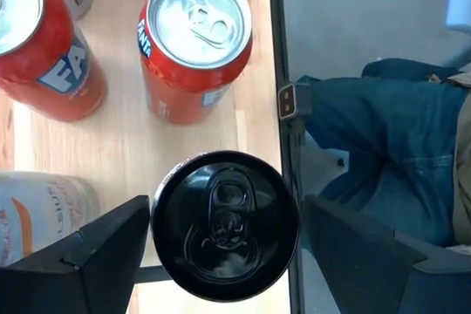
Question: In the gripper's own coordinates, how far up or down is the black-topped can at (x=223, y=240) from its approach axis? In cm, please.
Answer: 0.8 down

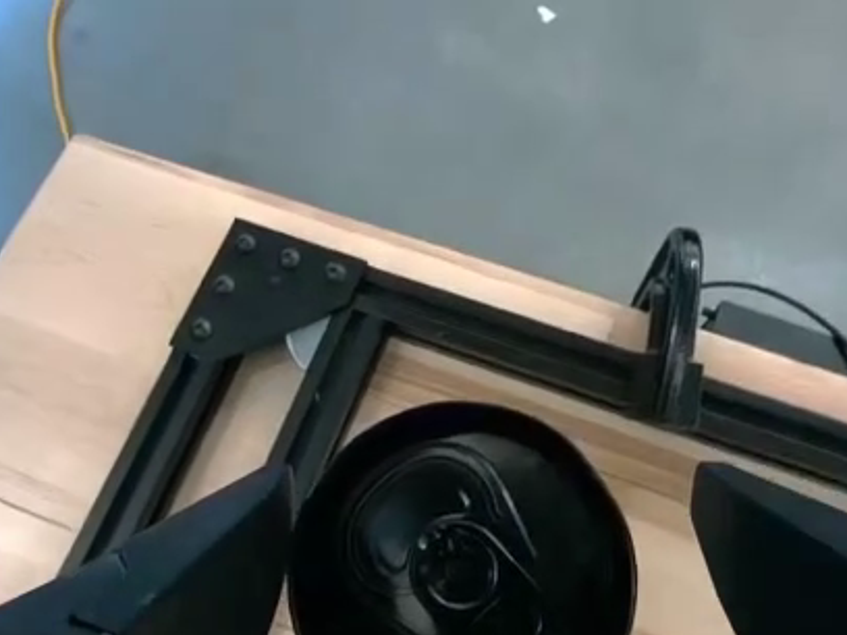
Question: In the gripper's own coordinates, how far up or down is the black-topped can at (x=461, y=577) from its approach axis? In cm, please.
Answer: 0.8 down

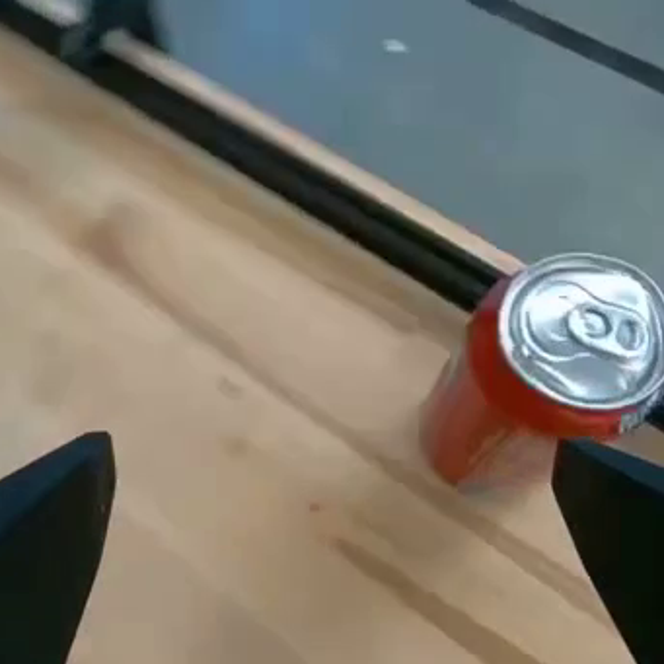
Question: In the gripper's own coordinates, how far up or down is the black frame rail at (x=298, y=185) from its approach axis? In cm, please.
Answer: 1.7 up

